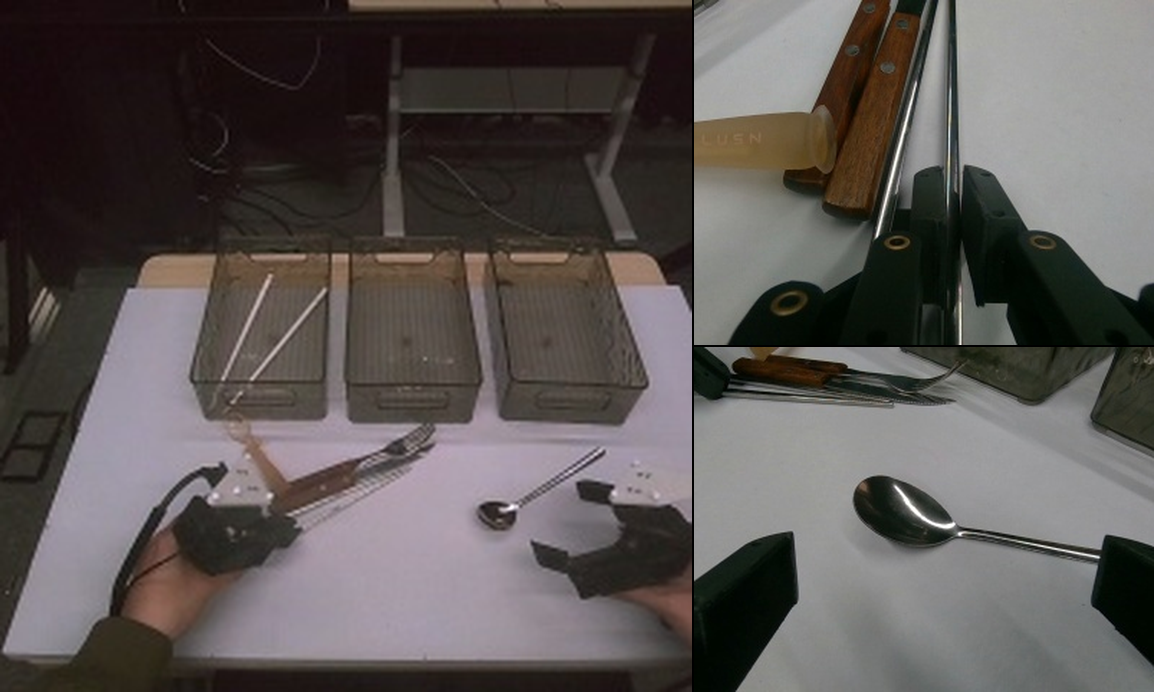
> Guess how far the metal spoon seen at (910, 511) is from the lens. In inches, please. No need to be exact.
6 inches
> Along the viewing direction, how far away is the spot at (1010, 397) in inches? No need to be exact.
9 inches
> Please give distance of the spot at (1057, 632) from the spot at (1010, 397). In inches, please. No need to be exact.
6 inches
> How far back from the lens is the spot at (1057, 632) in inches? No need to be exact.
5 inches
> Between the spot at (881, 495) and the spot at (1063, 651), how far is it in inches? No need to be exact.
4 inches
> How far back from the lens is the spot at (1074, 385) in inches? No need to be exact.
9 inches
